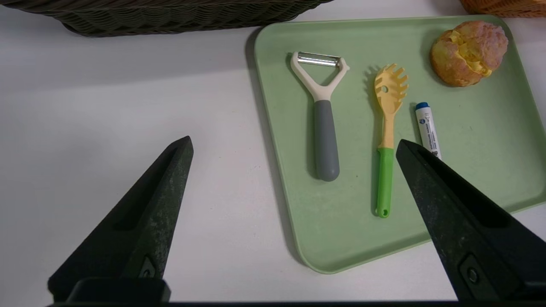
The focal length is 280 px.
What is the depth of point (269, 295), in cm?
26.2
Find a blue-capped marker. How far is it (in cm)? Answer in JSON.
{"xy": [426, 128], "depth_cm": 32.1}
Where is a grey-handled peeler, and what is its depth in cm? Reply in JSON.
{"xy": [324, 123], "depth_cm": 28.6}
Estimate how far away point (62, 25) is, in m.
0.259
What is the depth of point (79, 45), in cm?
26.0
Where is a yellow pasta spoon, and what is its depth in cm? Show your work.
Pixel: (386, 136)
Edges: (390, 65), (390, 200)
Span in pixels = 200 − 65 = 135 px
Real span ≈ 16.1 cm
Depth = focal length × real span ÷ span in pixels = 280 × 16.1 ÷ 135 = 33.4 cm
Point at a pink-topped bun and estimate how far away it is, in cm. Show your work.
Pixel: (469, 53)
Edges: (456, 26), (482, 78)
Span in pixels = √((482 − 456)² + (78 − 26)²) = 58 px
Real span ≈ 7.1 cm
Depth = focal length × real span ÷ span in pixels = 280 × 7.1 ÷ 58 = 34.3 cm
